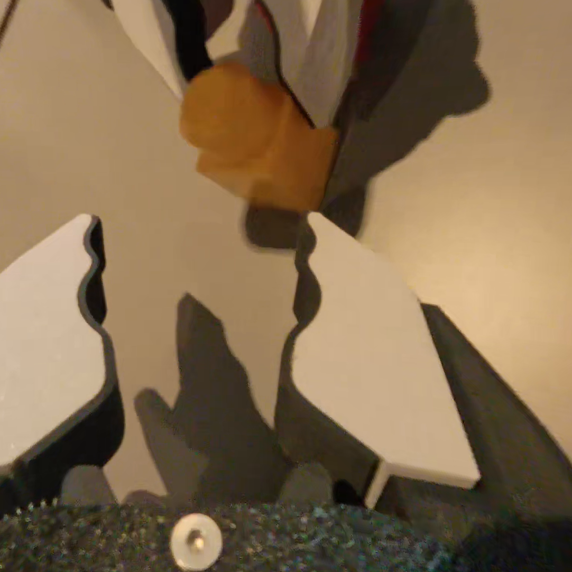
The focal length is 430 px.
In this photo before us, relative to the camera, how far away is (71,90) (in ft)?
0.840

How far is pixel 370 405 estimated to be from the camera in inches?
2.94

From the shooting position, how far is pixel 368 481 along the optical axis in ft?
0.223

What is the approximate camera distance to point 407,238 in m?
0.148

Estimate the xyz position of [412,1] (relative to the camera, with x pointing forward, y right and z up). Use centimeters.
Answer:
(17.0, 4.7, 11.1)

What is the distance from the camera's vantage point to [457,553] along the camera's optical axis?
2.33 inches

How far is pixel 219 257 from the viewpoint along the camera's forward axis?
0.174 meters

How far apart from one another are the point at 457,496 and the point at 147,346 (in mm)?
138

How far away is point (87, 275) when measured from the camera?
9.0cm

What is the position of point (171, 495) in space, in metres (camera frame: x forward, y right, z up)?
(0.155, -0.043, -0.075)

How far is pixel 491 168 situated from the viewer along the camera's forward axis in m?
0.144

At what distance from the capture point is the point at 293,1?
0.348 feet

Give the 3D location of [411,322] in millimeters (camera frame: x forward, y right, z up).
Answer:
(92, 23, -7)
